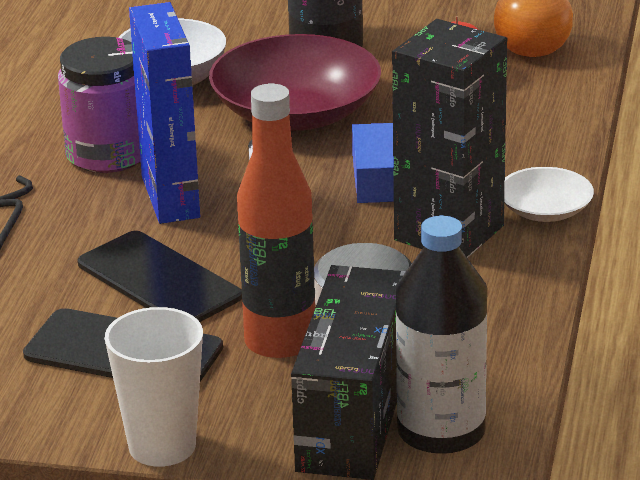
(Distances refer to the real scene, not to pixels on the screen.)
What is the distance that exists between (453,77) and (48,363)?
0.411 meters

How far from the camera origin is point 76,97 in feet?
7.061

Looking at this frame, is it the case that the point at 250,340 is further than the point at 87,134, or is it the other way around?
the point at 87,134

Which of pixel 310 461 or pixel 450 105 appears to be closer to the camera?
pixel 310 461

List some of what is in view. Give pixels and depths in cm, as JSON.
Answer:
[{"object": "box", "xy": [347, 375], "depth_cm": 174.0}, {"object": "jar", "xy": [99, 104], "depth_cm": 214.9}]

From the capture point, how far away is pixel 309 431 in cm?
177.1

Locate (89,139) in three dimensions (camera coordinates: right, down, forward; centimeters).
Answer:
(-21.4, -9.3, 217.1)

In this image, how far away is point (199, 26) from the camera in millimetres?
2371

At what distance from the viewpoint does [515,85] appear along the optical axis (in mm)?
2321

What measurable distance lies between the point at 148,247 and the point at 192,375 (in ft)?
1.032

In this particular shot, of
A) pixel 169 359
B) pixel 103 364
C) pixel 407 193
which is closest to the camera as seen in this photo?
pixel 169 359

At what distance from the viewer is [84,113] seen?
215.8cm

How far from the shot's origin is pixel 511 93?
7.570ft

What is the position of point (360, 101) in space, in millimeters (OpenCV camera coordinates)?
(38, -132, 2225)

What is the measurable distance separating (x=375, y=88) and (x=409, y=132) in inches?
12.59

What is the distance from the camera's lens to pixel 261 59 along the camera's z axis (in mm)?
2328

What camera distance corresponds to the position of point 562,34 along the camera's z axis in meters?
2.341

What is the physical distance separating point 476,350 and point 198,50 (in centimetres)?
70.2
